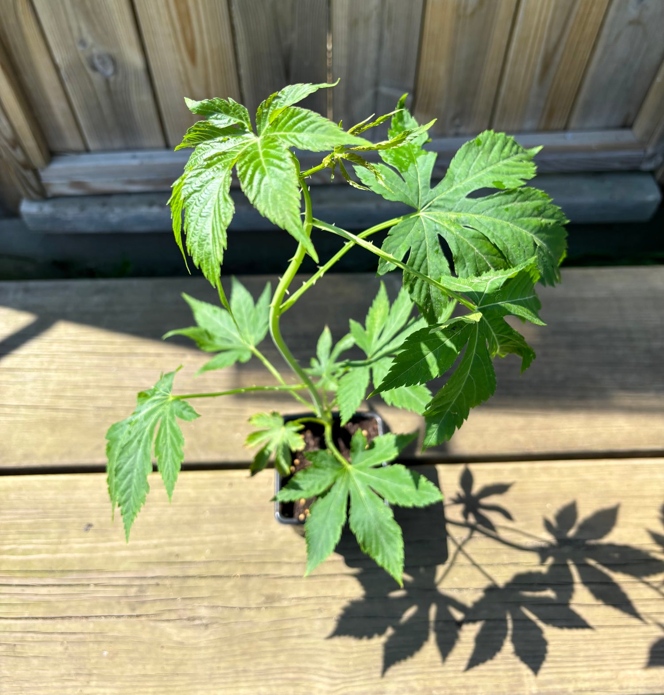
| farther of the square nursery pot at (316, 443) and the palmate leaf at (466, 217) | The square nursery pot |
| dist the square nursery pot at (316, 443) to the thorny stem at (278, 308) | 18.3cm |
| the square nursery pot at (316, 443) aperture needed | 9.1cm |
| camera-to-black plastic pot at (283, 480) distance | 55.5cm |
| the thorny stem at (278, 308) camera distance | 43.2cm |
